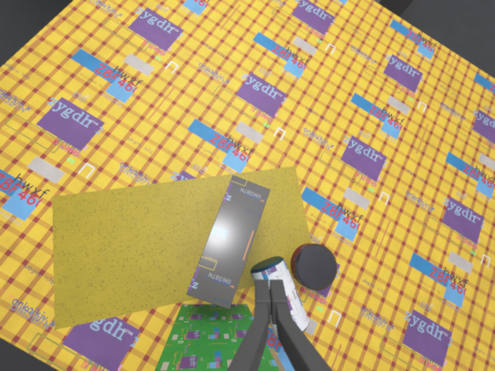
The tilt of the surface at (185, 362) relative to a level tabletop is 90°.
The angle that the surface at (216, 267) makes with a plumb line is 90°.
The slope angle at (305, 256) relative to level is 1°.
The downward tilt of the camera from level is 76°.
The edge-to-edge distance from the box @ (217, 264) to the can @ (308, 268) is 0.104 m.
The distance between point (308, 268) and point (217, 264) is 0.192 m.
